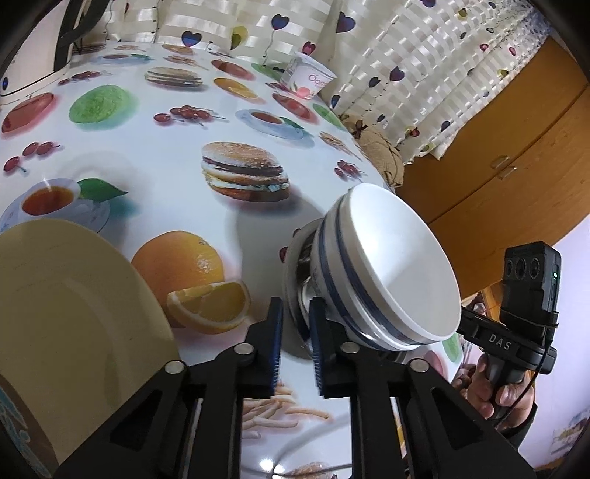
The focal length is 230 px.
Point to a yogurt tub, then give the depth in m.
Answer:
(310, 77), 0.376 m

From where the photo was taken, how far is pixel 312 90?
1.343 feet

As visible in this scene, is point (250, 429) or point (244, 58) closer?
point (250, 429)

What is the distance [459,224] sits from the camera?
814 mm

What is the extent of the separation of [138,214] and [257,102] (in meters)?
0.269

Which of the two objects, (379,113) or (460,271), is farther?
(460,271)

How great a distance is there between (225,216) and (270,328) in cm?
10.9

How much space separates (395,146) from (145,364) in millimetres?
1082

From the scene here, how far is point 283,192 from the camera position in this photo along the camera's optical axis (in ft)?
0.734

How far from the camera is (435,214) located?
90.0cm

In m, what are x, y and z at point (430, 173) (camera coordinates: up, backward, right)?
(0.347, -0.882, 0.643)

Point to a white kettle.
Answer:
(33,44)

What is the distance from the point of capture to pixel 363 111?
0.734m

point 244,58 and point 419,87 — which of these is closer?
point 244,58

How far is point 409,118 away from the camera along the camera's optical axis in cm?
76.4

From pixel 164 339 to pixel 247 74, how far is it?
48.4 centimetres

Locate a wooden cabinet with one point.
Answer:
(498, 147)

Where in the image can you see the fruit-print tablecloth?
[148, 155]

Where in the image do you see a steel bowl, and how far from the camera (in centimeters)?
[295, 284], 13.3 centimeters

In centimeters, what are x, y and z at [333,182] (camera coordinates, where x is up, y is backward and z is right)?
(8.5, -29.0, 5.4)

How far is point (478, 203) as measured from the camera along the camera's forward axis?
725 millimetres

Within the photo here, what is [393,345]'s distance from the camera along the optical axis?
4.22 inches
